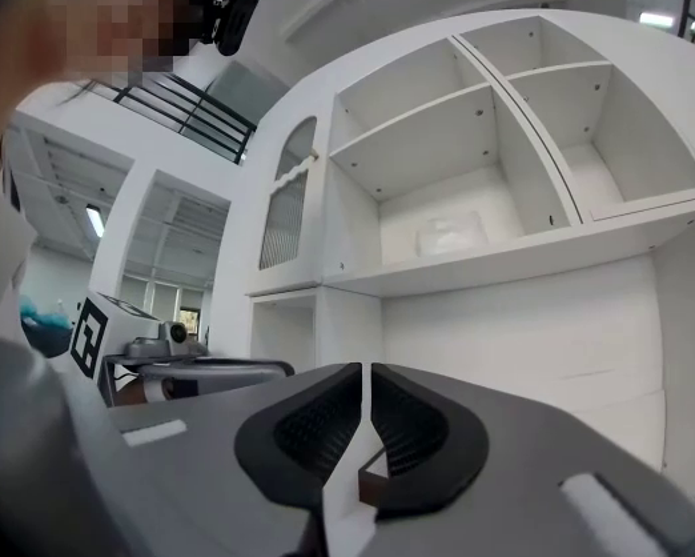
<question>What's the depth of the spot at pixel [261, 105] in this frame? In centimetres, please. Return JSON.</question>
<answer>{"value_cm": 263.1}</answer>
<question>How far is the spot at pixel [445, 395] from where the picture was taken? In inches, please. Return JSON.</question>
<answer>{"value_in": 2.7}</answer>
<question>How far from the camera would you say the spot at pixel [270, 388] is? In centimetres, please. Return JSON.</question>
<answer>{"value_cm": 7.9}</answer>
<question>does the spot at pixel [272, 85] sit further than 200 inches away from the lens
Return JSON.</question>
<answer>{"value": false}</answer>
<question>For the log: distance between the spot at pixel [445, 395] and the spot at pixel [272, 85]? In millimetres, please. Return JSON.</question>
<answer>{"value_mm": 4037}</answer>
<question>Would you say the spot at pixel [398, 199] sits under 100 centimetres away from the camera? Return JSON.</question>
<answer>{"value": true}</answer>
